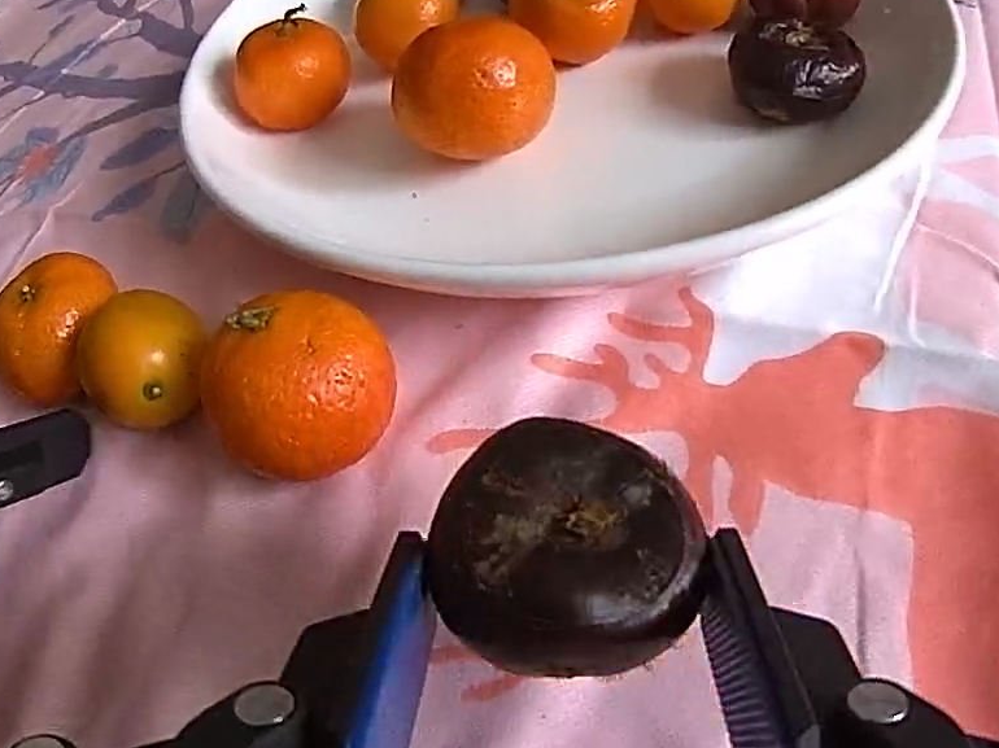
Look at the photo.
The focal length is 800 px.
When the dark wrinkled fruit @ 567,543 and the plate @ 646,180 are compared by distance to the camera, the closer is the dark wrinkled fruit.
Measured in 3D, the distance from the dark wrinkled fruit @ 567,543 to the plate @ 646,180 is 5 inches.
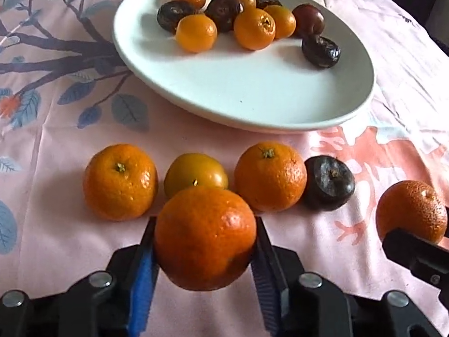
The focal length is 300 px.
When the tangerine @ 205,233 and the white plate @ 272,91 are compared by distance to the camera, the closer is the tangerine.
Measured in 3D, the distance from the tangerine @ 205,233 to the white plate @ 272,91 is 7 inches.
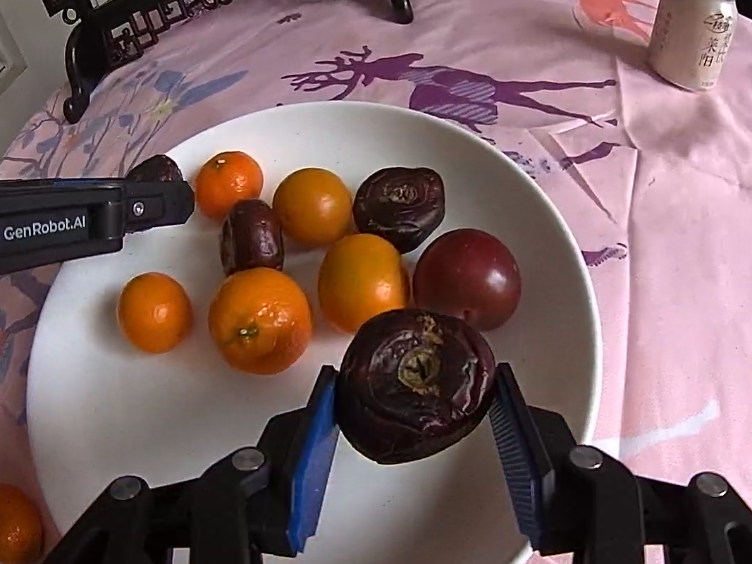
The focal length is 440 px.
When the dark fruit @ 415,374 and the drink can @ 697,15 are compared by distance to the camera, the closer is the dark fruit.
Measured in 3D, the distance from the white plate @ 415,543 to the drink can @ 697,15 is 14 inches.
